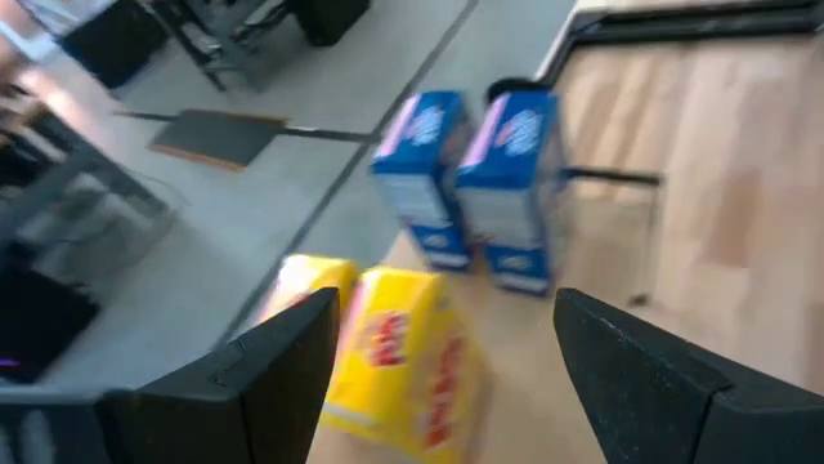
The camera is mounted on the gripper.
1. What is the separation between the fingertips and the blue cereal box at column 421, row 150 in meters?
around 0.157 meters
